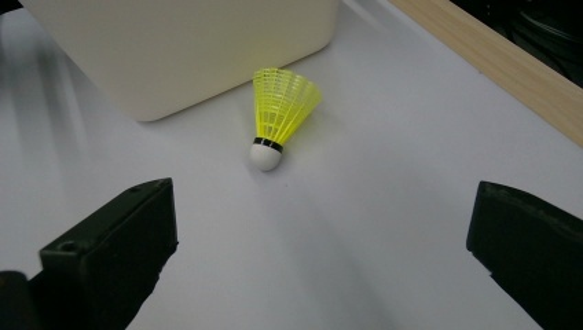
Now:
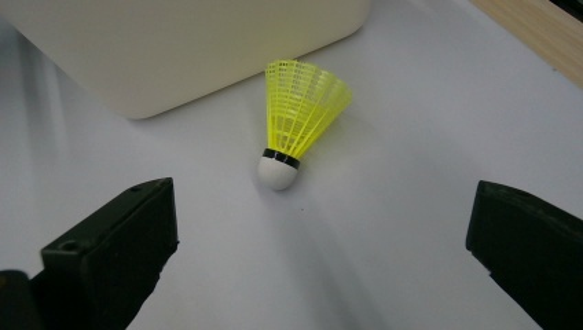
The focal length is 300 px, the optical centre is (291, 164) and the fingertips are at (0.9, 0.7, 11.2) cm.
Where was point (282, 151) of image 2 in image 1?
[268, 138]
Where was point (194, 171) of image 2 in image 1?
[196, 163]
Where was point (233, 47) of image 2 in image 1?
[226, 60]
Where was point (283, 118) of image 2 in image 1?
[268, 113]
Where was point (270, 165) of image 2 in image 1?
[259, 149]
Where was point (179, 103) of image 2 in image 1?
[182, 108]
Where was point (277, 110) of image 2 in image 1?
[263, 107]
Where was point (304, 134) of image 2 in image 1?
[285, 124]
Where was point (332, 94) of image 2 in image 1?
[305, 93]
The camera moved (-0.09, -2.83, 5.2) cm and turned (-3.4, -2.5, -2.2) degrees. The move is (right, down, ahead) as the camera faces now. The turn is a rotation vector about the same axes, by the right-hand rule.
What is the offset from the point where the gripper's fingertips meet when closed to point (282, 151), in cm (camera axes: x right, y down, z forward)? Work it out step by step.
In image 1: (268, 138)
Lens distortion: small
Without the rotation = (268, 138) rotated by (3.4, 2.5, 2.2) degrees = (282, 119)
Parallax in y = 119 - 151 = -32 px
Pixels from centre = 119 - 164 = -45 px
Depth = (focal length * move down - pixels from centre * move ahead) / parallax = (300 * (-2.83) - (-45) * 5.2) / (-32) = (-849 - (-234)) / (-32) = -615 / (-32) = 19.2 cm
Right of the camera = (x - centre x) * depth / focal length = (282 - 291) * 19.2 / 300 = -0.6 cm
Down from the camera = (y - centre y) * depth / focal length = (151 - 164) * 19.2 / 300 = -0.8 cm
From the fingertips = (right, down, depth) - fingertips = (-0.6, -0.8, 19.2) - (0.9, 0.7, 11.2) = (-1.5, -1.5, 8.0) cm
Is that point where the fingertips would close? no
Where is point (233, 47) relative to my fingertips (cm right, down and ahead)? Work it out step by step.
In image 1: (226, 60)
Lens distortion: small
Without the rotation = (226, 60) rotated by (3.4, 2.5, 2.2) degrees = (243, 38)
Parallax in x = 243 - 233 = 10 px
Pixels from centre = 243 - 291 = -48 px
Depth = (focal length * move right - pixels from centre * move ahead) / parallax = (300 * (-0.09) - (-48) * 5.2) / 10 = (-27 - (-249.6)) / 10 = 222.6 / 10 = 22.3 cm
Right of the camera = (x - centre x) * depth / focal length = (233 - 291) * 22.3 / 300 = -4.3 cm
Down from the camera = (y - centre y) * depth / focal length = (47 - 164) * 22.3 / 300 = -8.7 cm
From the fingertips = (right, down, depth) - fingertips = (-4.3, -8.7, 22.3) - (0.9, 0.7, 11.2) = (-5.2, -9.4, 11.1) cm
Is that point where the fingertips would close? no
